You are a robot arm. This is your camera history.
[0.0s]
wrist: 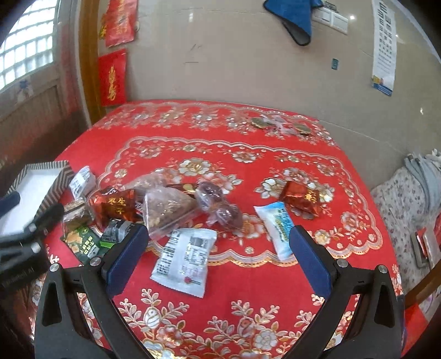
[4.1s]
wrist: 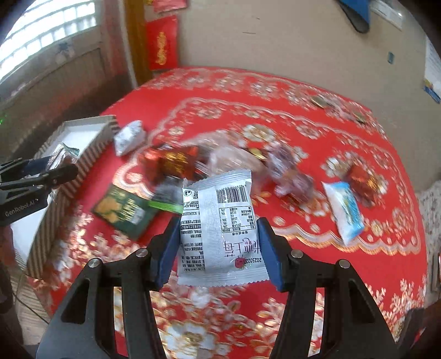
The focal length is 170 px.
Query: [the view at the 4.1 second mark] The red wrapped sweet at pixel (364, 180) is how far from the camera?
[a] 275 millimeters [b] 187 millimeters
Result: b
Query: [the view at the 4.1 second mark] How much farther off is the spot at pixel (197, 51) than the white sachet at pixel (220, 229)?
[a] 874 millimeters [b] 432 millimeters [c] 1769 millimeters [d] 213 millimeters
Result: b
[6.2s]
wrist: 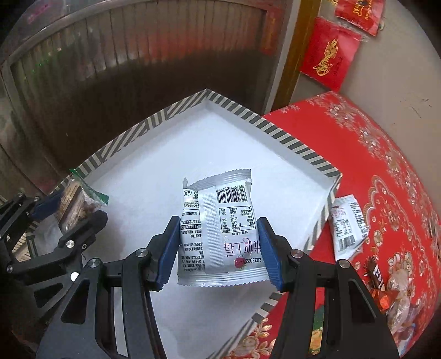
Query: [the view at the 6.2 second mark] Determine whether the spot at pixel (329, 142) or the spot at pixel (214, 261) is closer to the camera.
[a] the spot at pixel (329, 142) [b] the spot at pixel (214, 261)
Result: b
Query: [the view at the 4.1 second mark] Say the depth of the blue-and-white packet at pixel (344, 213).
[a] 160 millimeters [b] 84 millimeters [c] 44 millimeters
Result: a
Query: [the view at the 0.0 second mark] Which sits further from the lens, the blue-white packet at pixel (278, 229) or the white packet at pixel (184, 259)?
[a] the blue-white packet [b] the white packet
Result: a
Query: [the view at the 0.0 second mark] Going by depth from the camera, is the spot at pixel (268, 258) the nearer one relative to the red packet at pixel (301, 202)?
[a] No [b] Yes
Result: b
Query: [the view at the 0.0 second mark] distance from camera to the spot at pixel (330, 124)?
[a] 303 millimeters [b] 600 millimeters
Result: b
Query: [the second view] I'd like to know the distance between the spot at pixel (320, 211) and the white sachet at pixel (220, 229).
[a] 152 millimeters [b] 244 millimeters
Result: a
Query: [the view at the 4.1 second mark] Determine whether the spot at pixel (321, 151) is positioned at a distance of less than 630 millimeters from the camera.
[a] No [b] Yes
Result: b
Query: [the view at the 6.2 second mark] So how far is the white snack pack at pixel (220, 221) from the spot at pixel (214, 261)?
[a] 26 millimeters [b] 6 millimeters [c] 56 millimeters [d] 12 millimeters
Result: a
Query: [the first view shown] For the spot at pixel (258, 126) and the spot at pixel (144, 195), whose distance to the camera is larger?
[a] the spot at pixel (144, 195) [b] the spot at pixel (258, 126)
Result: b
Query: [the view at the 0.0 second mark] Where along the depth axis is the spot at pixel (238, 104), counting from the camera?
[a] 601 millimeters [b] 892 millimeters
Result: a
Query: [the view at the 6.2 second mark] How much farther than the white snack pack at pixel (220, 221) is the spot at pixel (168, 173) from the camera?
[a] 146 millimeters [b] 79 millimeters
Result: b
